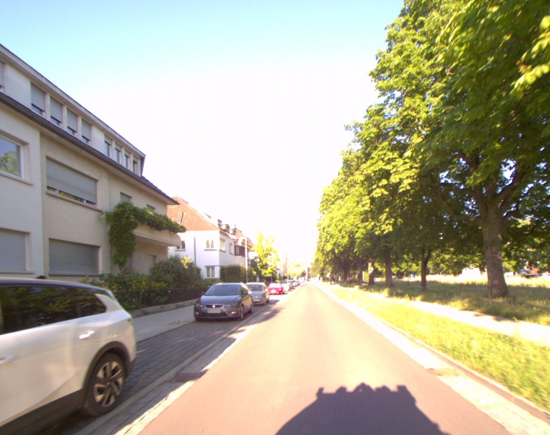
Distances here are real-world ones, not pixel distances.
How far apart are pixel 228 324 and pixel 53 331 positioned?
9.18 meters

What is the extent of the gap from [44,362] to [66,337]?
1.40 feet

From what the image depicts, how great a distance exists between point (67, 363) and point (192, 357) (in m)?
4.18

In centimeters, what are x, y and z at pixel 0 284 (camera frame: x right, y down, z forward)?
(-845, 217, 1102)

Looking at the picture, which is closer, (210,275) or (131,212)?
(131,212)

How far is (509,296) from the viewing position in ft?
39.3

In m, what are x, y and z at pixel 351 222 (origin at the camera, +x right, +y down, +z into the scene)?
(6.95, 0.53, 29.71)

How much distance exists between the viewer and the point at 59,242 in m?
14.0

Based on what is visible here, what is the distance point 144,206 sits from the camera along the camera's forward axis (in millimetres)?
21498

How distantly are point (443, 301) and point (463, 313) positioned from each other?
4.44m

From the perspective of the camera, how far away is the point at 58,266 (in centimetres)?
1390

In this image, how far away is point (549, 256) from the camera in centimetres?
4152

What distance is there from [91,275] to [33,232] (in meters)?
3.77

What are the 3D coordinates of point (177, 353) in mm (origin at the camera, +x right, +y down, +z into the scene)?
(-2263, 3163, 7558)

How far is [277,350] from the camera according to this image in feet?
24.2

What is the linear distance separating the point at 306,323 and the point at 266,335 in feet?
4.75

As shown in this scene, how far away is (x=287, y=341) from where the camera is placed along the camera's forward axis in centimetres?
845

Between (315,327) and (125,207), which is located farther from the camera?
(125,207)

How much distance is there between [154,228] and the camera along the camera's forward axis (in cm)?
1966

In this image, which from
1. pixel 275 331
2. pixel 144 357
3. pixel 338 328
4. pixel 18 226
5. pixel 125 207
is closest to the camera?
pixel 144 357

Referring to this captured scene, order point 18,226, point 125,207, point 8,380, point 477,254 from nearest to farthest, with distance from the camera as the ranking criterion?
point 8,380
point 18,226
point 125,207
point 477,254

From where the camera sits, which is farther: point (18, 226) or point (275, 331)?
point (18, 226)

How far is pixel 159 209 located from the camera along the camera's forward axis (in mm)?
23639
